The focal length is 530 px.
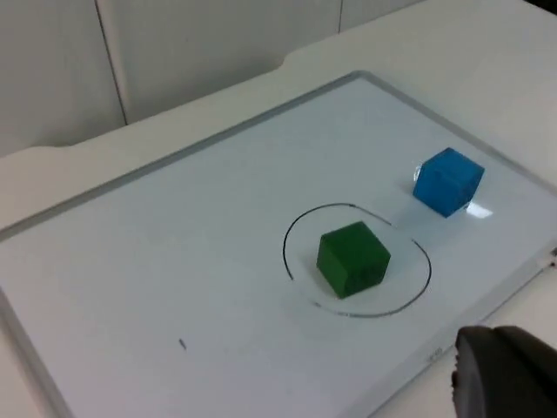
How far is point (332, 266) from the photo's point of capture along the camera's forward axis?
1.676 ft

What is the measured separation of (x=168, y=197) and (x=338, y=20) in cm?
47.8

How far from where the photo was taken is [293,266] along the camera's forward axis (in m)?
0.553

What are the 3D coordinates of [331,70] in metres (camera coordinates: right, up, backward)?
(0.076, 0.232, -0.835)

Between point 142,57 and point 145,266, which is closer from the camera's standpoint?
point 145,266

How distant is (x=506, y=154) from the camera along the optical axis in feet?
2.302

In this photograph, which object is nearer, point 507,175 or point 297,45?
point 507,175

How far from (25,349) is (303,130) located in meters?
0.421

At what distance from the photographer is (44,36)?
2.001 feet

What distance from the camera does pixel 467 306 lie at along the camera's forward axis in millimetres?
528

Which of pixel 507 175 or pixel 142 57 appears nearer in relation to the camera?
pixel 507 175

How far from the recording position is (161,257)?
558mm

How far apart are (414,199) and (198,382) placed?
32.5 centimetres

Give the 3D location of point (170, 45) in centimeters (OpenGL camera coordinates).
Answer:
(-15.1, 23.4, -72.7)

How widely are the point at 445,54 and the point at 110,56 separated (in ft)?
1.722

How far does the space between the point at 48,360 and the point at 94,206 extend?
191 mm

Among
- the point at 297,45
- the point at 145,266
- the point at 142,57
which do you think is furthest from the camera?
the point at 297,45

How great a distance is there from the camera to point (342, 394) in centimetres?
46.1

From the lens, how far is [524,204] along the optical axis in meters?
0.629

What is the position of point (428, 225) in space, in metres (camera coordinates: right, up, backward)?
(0.164, -0.007, -0.601)

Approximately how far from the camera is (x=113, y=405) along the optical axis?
0.449 m

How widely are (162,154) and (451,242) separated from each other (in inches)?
14.39

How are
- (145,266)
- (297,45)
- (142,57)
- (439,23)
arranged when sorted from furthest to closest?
1. (439,23)
2. (297,45)
3. (142,57)
4. (145,266)
